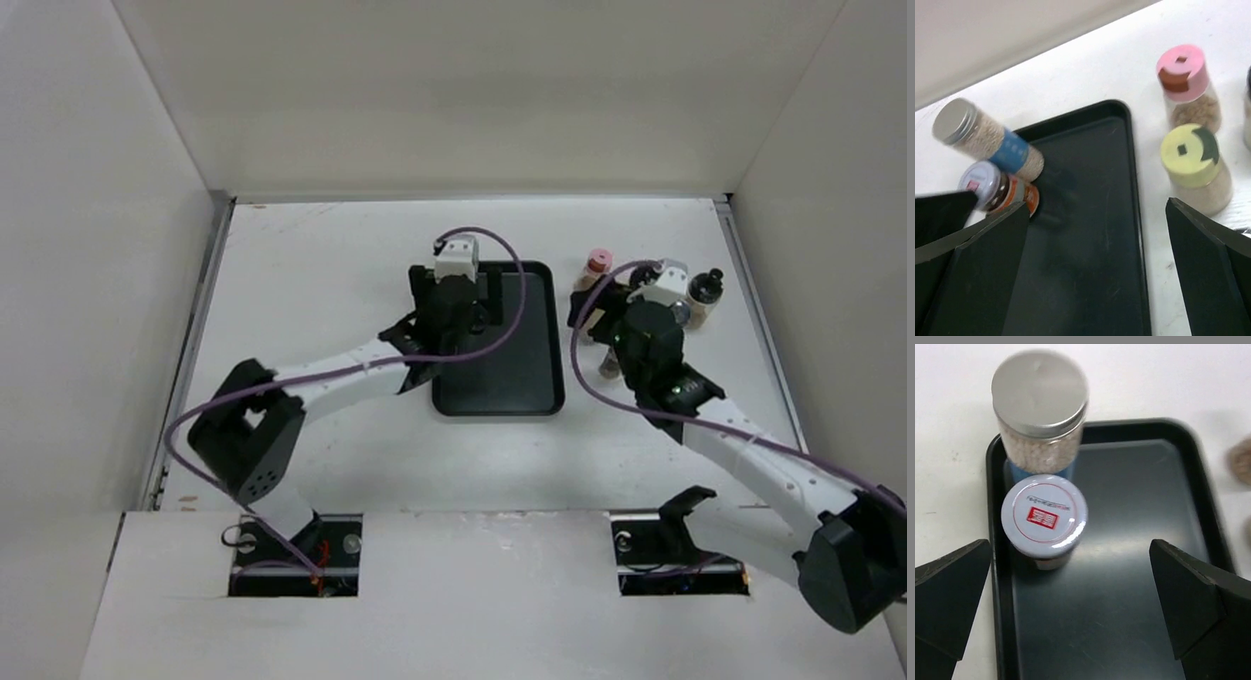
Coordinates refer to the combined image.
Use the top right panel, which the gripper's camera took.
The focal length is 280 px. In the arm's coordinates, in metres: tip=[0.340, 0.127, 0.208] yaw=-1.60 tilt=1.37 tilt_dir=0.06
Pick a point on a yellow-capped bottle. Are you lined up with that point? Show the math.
Yellow-capped bottle: at (1195, 168)
Spot straight below the gripper: (1175, 258)
Error right in the image ≈ 0.048 m
Error up in the image ≈ 0.049 m
Image right, in the arm's axes = (cos(yaw), sin(yaw)) = (cos(-1.60), sin(-1.60)) = (-0.029, -1.000)
Image up, in the arm's axes = (-sin(yaw), cos(yaw)) = (1.000, -0.029)
Move = error right × image right + error up × image up = 0.048 × (-0.029, -1.000) + 0.049 × (1.000, -0.029) = (0.048, -0.049) m
New position = tip + move = (0.340, 0.127) + (0.048, -0.049) = (0.388, 0.078) m
Length of the move = √(0.048² + (-0.049)²) = 0.069 m
Lined up (within 0.02 m)? 0.069 ≥ 0.02, so no
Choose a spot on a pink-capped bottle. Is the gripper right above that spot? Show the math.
Pink-capped bottle: at (1189, 87)
Spot straight below the gripper: (1175, 258)
Error right in the image ≈ 0.054 m
Error up in the image ≈ 0.139 m
Image right, in the arm's axes = (cos(yaw), sin(yaw)) = (cos(-1.60), sin(-1.60)) = (-0.029, -1.000)
Image up, in the arm's axes = (-sin(yaw), cos(yaw)) = (1.000, -0.029)
Move = error right × image right + error up × image up = 0.054 × (-0.029, -1.000) + 0.139 × (1.000, -0.029) = (0.137, -0.058) m
New position = tip + move = (0.340, 0.127) + (0.137, -0.058) = (0.477, 0.069) m
Length of the move = √(0.137² + (-0.058)²) = 0.149 m
Lined up (within 0.02 m)? 0.149 ≥ 0.02, so no
